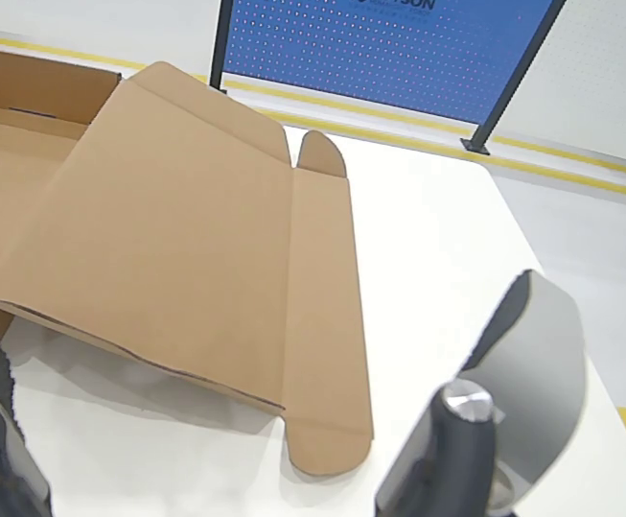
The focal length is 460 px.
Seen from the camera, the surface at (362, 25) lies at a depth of 231 centimetres.
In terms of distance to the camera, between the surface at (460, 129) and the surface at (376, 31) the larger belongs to the surface at (460, 129).
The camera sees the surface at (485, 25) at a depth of 235 centimetres.
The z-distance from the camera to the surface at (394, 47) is 240 centimetres.
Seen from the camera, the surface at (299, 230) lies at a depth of 45 centimetres.
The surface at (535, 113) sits 269 centimetres from the camera.
